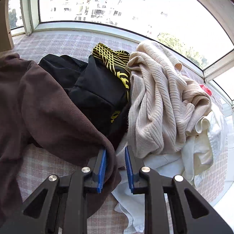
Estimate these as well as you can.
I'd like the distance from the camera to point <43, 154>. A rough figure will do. Its depth is about 0.18 metres.
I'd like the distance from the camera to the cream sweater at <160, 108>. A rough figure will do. Its depth is about 0.14 metres.
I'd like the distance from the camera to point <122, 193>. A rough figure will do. Its depth is about 0.18 metres.
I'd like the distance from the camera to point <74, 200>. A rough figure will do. Its depth is about 0.04 metres.
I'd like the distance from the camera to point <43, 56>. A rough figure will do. Its depth is about 0.25 metres.
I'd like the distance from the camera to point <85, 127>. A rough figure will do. Its depth is about 0.12 metres.
